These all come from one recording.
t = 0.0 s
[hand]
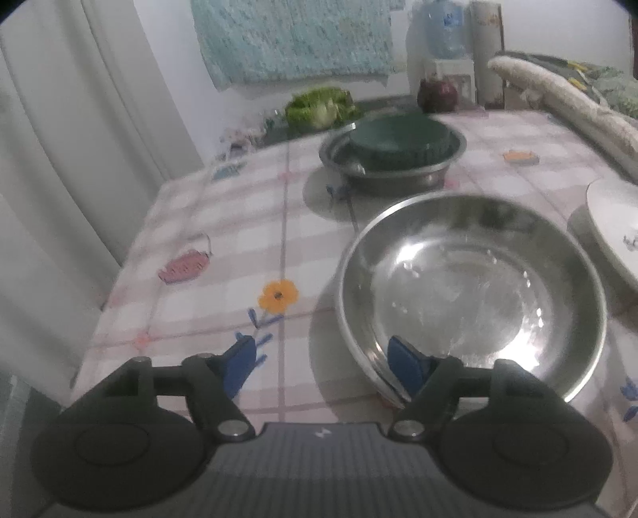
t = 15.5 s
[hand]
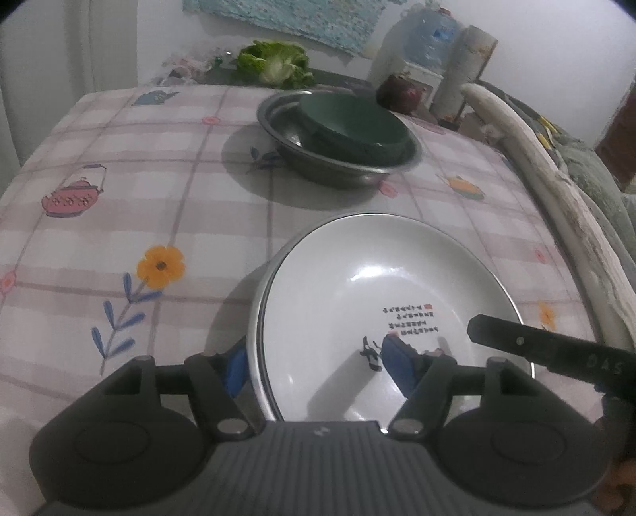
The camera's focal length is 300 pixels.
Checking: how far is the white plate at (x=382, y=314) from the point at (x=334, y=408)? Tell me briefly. I get 7.1 cm.
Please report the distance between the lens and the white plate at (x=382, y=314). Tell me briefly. The white plate at (x=382, y=314) sits about 19.1 cm away.
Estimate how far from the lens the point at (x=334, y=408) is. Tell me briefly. The depth is 14.8 cm.
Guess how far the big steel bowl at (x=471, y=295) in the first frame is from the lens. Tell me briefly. 20.4 cm, roughly.
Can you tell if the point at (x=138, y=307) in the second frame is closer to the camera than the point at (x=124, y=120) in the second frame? Yes
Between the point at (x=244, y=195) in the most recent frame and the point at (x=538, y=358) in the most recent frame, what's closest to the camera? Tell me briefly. I'd say the point at (x=538, y=358) in the most recent frame.
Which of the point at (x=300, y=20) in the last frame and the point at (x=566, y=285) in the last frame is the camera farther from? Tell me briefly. Farther: the point at (x=300, y=20) in the last frame
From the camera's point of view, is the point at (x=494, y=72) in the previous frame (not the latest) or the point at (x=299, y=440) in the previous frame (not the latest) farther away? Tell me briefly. That would be the point at (x=494, y=72) in the previous frame (not the latest).
